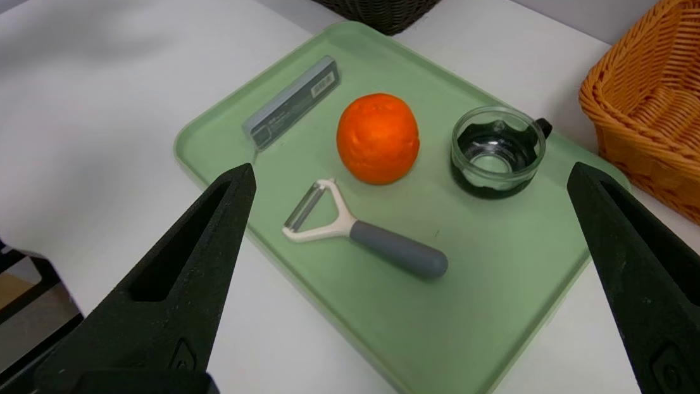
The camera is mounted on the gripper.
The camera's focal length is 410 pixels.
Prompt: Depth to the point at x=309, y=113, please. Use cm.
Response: Looks like 44.9 centimetres.

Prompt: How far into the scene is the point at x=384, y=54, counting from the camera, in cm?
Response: The depth is 48.3 centimetres.

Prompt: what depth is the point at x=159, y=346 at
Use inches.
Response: 2.7 inches from the camera.

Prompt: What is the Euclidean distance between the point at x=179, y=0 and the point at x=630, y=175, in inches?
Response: They're about 24.1 inches apart.

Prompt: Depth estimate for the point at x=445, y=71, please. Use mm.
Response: The depth is 439 millimetres.

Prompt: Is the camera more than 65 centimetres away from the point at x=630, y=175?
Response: Nope

